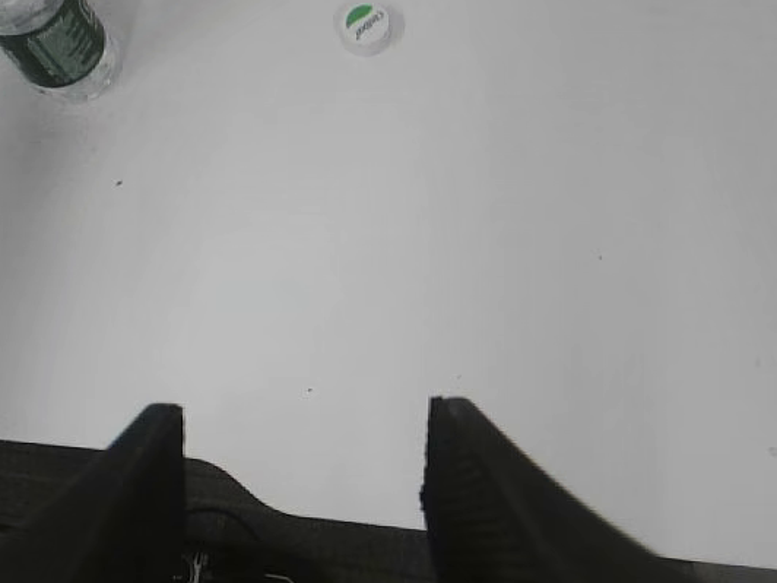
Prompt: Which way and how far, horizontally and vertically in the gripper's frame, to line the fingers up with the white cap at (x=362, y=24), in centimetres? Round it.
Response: To center the white cap at (x=362, y=24) on the tool axis, the gripper moves 4 centimetres right and 5 centimetres up.

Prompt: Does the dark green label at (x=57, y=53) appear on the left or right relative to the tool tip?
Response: Left.

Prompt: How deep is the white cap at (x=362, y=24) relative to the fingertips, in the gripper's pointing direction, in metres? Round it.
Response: Approximately 0.39 metres.

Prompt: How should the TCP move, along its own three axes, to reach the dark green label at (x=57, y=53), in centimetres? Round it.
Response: Shift 14 centimetres left, 3 centimetres up and 35 centimetres forward.

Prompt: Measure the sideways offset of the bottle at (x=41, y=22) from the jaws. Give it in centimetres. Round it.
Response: My estimate is 14 centimetres left.

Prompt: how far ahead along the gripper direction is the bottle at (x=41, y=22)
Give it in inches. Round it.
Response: The bottle at (x=41, y=22): 13 inches.

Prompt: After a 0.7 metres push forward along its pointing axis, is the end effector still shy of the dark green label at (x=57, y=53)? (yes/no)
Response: no

